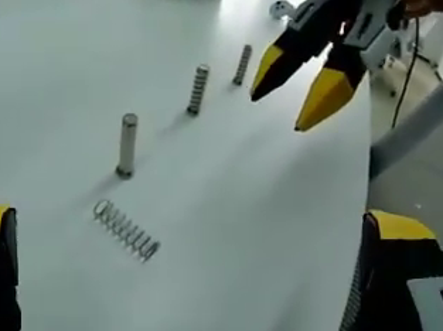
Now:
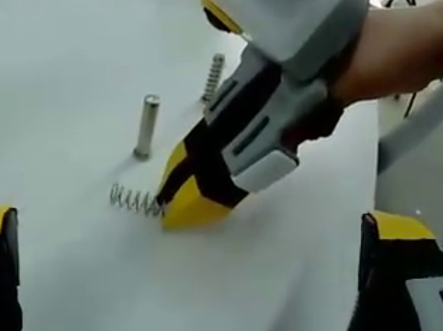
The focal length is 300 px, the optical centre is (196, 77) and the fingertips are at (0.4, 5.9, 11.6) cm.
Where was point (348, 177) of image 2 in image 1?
[341, 182]
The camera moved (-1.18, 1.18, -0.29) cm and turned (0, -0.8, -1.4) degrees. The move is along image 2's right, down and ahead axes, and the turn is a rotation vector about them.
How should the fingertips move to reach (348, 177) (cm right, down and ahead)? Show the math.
Same point in image 1: (341, 182)
Lens distortion: too large to triangulate
Estimated depth ≈ 27.0 cm
Right of the camera ≈ 15.8 cm
Down from the camera ≈ 10.3 cm
From the fingertips = (right, down, depth) - fingertips = (15.8, 10.3, 27.0) - (0.4, 5.9, 11.6) = (15.4, 4.4, 15.4) cm
Between the fingers? no
